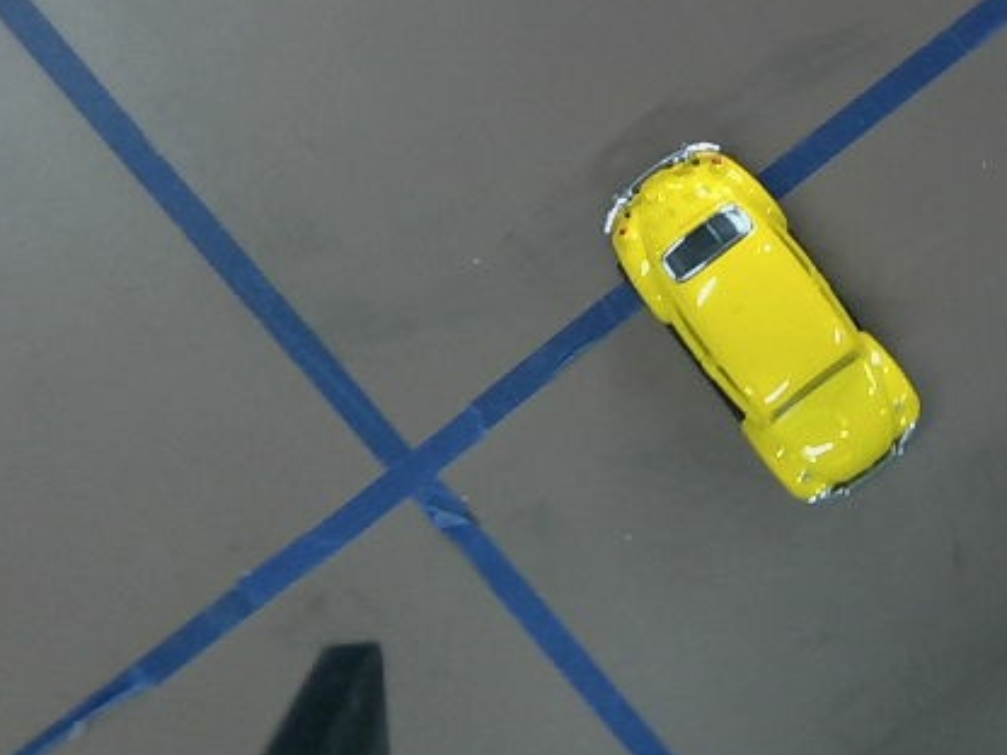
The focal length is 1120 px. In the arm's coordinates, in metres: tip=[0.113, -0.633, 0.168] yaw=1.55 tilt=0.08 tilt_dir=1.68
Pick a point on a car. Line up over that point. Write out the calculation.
Car: pixel (821, 400)
Going straight down, the gripper lands at: (632, 399)
Offset right in the image: about 0.051 m
Offset up in the image: about 0.005 m
Image right, in the arm's axes = (cos(yaw), sin(yaw)) = (cos(1.55), sin(1.55)) = (0.021, 1.000)
Image up, in the arm's axes = (-sin(yaw), cos(yaw)) = (-1.000, 0.021)
Move = offset right * image right + offset up * image up = 0.051 * (0.021, 1.000) + 0.005 * (-1.000, 0.021) = (-0.004, 0.051) m
Target = tip + move = (0.113, -0.633) + (-0.004, 0.051) = (0.109, -0.582) m
Length of the move = sqrt((-0.004)^2 + 0.051^2) = 0.051 m
Already lined up (within 0.02 m)? 0.051 >= 0.02, so no
